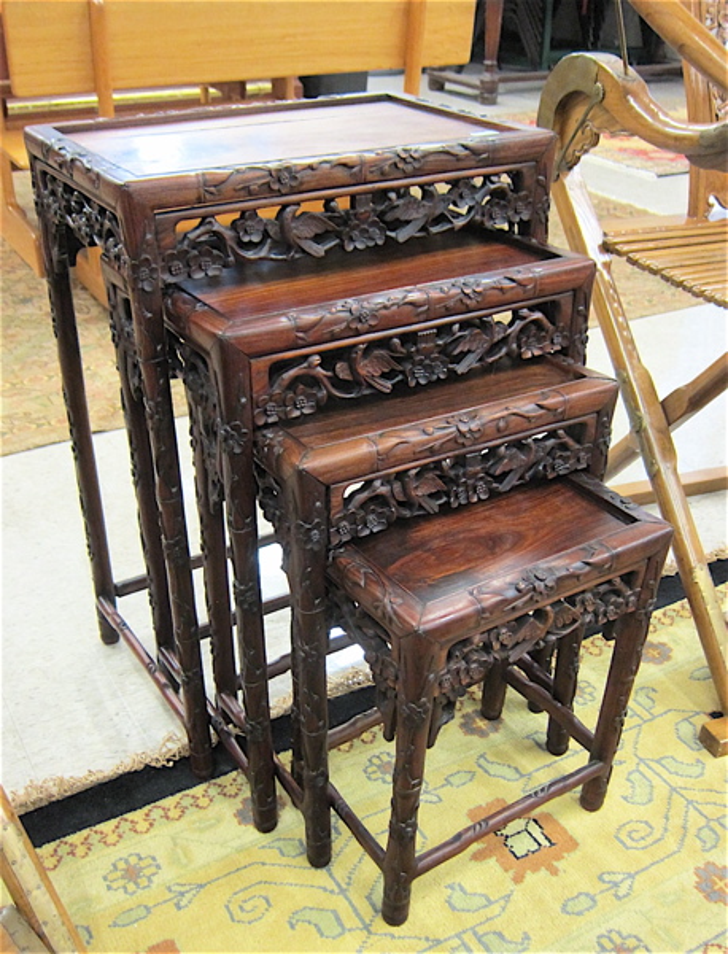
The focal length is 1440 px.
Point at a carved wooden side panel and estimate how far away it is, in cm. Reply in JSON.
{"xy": [355, 223], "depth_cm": 158.2}
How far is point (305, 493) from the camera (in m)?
1.431
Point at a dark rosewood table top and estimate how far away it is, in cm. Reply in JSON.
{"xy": [274, 137], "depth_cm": 166.2}
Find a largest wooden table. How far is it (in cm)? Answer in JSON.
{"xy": [191, 236], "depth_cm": 149.7}
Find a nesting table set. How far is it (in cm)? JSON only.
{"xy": [352, 433], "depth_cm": 150.0}
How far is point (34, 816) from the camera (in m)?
1.768
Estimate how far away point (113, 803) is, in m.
1.788
